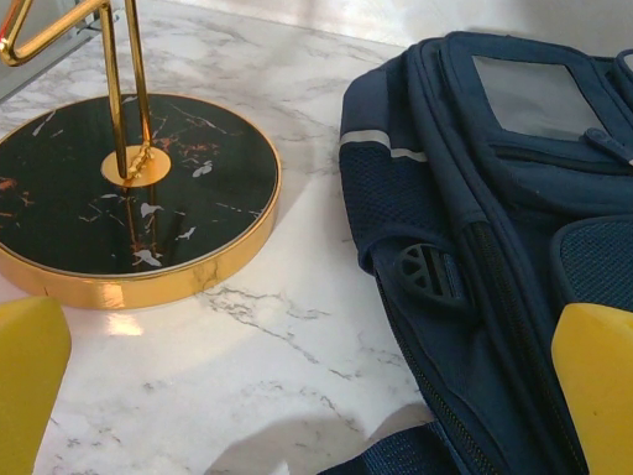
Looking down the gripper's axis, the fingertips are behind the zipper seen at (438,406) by 3.8cm.
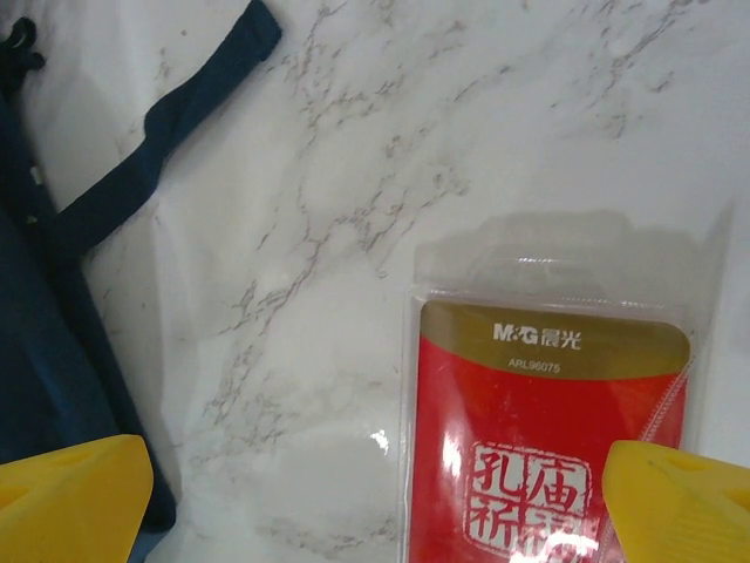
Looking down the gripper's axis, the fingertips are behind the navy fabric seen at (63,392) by 9.5cm.
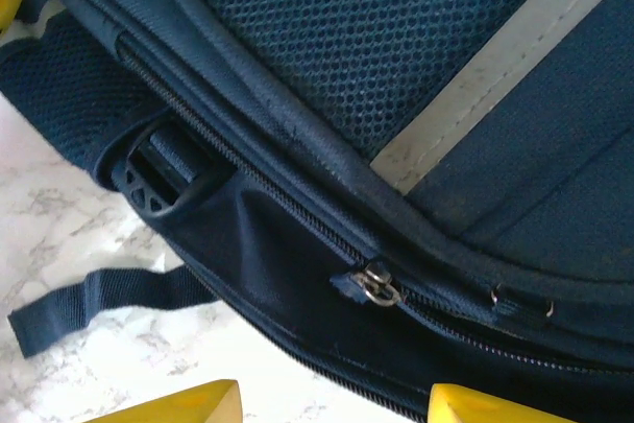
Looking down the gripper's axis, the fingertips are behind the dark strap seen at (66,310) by 9.8cm.
